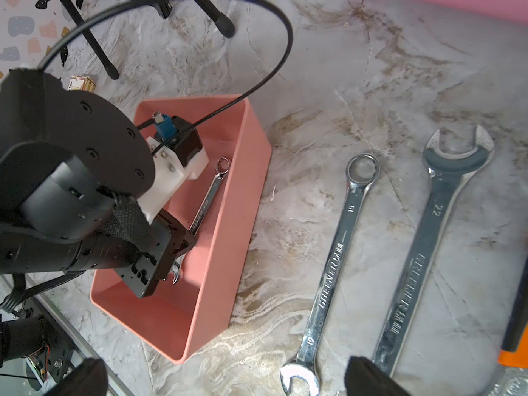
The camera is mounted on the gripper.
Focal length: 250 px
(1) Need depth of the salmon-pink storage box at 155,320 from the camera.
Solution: 296 mm.
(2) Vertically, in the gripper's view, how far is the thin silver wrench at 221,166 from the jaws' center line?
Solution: 6 mm up relative to the gripper axis.
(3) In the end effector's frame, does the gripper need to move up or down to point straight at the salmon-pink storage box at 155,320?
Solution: You'd move down.
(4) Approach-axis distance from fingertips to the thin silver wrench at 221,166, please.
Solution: Around 262 mm to go.
